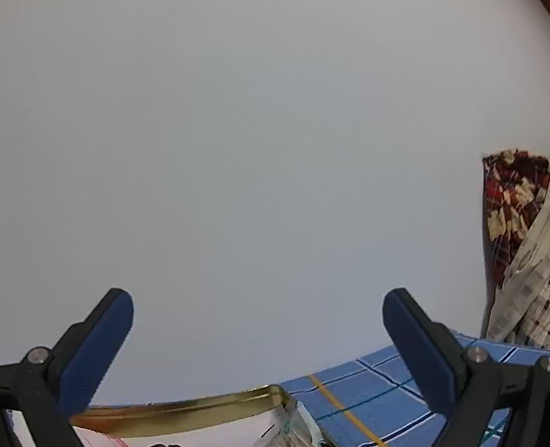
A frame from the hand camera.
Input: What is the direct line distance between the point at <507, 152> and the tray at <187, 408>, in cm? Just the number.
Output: 79.4
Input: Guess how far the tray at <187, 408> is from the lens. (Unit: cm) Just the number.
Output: 27.6
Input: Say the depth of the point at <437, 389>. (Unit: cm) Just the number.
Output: 6.7
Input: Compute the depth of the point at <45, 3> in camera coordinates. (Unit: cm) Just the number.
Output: 29.5
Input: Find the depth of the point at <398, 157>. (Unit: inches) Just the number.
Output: 18.6
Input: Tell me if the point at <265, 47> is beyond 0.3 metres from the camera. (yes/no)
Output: Yes.
